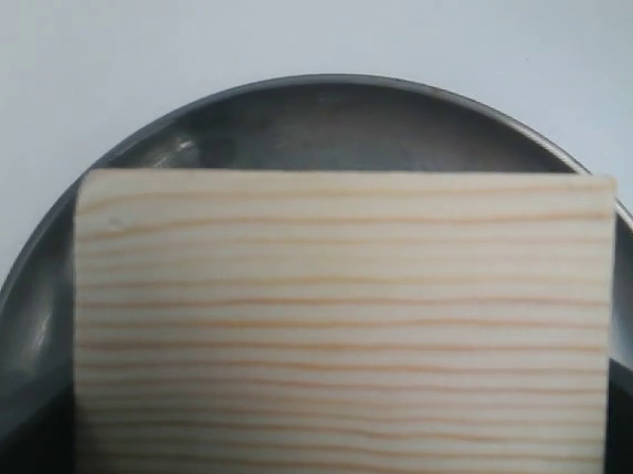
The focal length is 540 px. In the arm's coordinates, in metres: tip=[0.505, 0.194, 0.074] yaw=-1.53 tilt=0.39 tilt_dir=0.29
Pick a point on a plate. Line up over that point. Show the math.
Plate: pixel (314, 115)
Going straight down, the gripper lands at: (342, 396)
Gap right in the picture ≈ -0.018 m
Gap up in the picture ≈ 0.084 m
Picture right, in the arm's axes = (cos(yaw), sin(yaw)) = (cos(-1.53), sin(-1.53)) = (0.041, -0.999)
Picture up, in the arm's axes = (-sin(yaw), cos(yaw)) = (0.999, 0.041)
Move = gap right × picture right + gap up × picture up = -0.018 × (0.041, -0.999) + 0.084 × (0.999, 0.041) = (0.083, 0.021) m
Target = tip + move = (0.505, 0.194) + (0.083, 0.021) = (0.588, 0.215) m
Length of the move = √(0.083² + 0.021²) = 0.086 m
Lined up before moving (within 0.02 m)? 0.086 ≥ 0.02, so no
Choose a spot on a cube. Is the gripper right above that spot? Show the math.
Cube: pixel (341, 344)
Going straight down, the gripper lands at: (342, 396)
Gap right in the picture ≈ 0.003 m
Gap up in the picture ≈ 0.019 m
Picture right, in the arm's axes = (cos(yaw), sin(yaw)) = (cos(-1.53), sin(-1.53)) = (0.041, -0.999)
Picture up, in the arm's axes = (-sin(yaw), cos(yaw)) = (0.999, 0.041)
Move = gap right × picture right + gap up × picture up = 0.003 × (0.041, -0.999) + 0.019 × (0.999, 0.041) = (0.019, -0.002) m
Target = tip + move = (0.505, 0.194) + (0.019, -0.002) = (0.524, 0.192) m
Length of the move = √(0.019² + (-0.002)²) = 0.019 m
Lined up (within 0.02 m)? 0.019 < 0.02, so yes
